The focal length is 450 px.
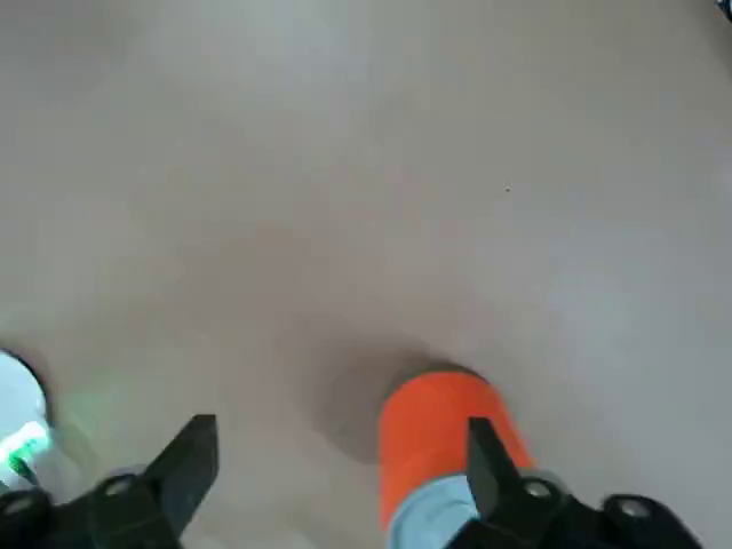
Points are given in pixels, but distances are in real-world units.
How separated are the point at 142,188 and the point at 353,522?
1.828ft

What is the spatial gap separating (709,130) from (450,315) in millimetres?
373

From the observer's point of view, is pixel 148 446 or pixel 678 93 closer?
pixel 678 93

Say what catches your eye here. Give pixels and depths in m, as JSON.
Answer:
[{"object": "red trash bin", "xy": [446, 447], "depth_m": 0.443}]

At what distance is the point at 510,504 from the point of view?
0.308ft

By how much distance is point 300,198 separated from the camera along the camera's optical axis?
55.4cm

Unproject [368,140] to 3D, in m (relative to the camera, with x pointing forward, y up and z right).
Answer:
(0.535, 0.170, 0.001)

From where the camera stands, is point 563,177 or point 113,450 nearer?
point 563,177

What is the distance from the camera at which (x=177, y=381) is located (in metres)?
0.618

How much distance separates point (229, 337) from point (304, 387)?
0.123m

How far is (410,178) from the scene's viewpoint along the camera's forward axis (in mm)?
545

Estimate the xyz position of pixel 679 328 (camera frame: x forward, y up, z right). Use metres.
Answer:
(0.578, -0.063, 0.410)

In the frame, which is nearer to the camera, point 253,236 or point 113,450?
point 253,236

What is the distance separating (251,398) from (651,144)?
0.608 m

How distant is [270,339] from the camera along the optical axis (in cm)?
60.0

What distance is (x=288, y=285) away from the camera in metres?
0.582

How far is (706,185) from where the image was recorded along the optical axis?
0.534m

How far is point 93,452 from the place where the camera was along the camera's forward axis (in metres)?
0.650
